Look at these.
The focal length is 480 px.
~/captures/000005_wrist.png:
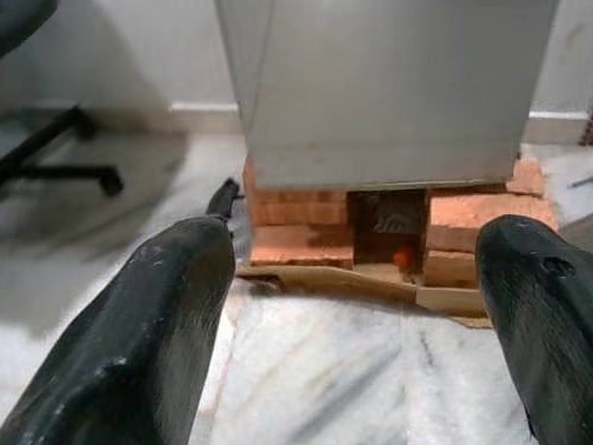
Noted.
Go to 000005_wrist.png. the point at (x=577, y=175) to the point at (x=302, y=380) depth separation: 9.1 inches
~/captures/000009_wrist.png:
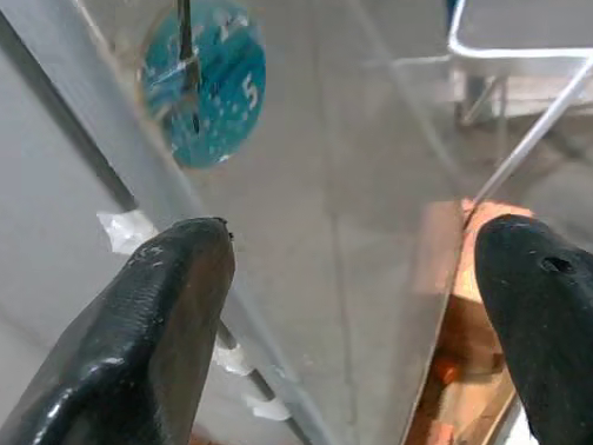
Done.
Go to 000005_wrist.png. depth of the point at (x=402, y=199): 41.6 inches
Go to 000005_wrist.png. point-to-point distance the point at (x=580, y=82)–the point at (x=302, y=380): 34.5 inches
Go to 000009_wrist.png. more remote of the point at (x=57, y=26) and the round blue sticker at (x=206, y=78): the round blue sticker at (x=206, y=78)
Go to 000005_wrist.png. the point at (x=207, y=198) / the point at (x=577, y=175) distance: 34.0 inches
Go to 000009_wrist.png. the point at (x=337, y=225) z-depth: 12.7 inches
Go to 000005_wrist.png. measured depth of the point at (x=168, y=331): 2.6 inches
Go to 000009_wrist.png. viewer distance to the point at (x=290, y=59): 9.6 inches
